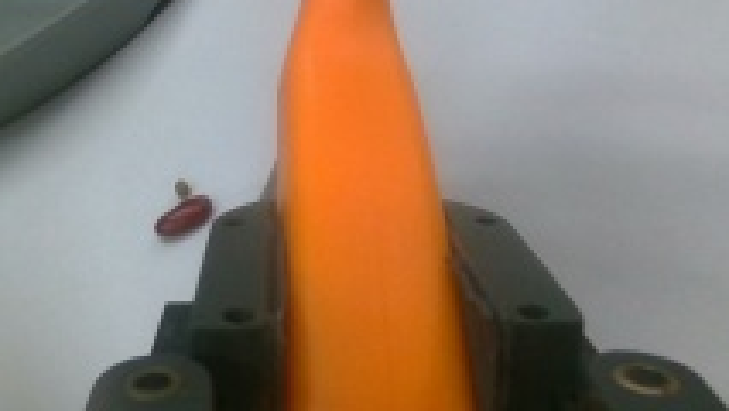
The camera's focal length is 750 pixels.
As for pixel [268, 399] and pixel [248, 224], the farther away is pixel [248, 224].
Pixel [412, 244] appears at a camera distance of 3.5 inches.
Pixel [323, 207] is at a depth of 3.5 inches.
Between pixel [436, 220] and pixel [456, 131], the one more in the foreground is pixel [436, 220].
